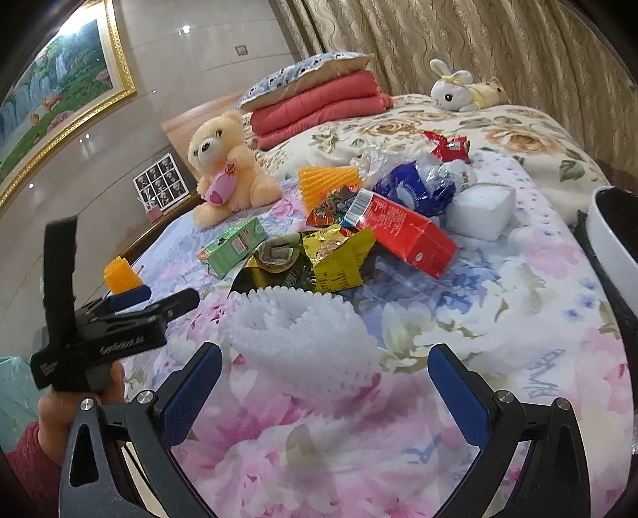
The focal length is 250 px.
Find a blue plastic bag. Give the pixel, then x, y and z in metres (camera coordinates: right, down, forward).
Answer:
[415,187], at (0.069, -0.065, 0.169)

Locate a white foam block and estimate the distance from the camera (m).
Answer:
(483, 211), 0.158 m

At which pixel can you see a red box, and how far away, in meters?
(403, 235), 0.154 meters

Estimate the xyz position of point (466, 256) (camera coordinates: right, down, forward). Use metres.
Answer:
(0.116, -0.014, 0.176)

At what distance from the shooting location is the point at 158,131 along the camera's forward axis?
92.1cm

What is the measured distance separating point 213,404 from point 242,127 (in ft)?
1.51

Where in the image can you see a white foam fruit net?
(303, 335)

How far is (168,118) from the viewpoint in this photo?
3.082ft

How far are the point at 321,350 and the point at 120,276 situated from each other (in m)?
0.44

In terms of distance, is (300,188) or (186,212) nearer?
(300,188)

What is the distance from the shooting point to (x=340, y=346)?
0.10 metres

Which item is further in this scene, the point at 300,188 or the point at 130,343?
the point at 300,188

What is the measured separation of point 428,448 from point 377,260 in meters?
0.15

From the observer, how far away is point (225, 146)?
0.37 m

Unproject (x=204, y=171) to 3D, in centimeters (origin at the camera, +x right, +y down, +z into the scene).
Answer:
(-22.4, -19.3, 39.3)

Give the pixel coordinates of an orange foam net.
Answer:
(327,179)

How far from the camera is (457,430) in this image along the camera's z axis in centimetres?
8.9

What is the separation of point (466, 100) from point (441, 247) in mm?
751

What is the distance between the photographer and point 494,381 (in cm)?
9.9

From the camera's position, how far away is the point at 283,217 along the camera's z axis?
0.36 meters

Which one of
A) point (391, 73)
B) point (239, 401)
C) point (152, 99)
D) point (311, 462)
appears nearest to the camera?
point (311, 462)

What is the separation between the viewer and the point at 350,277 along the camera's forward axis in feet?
0.59
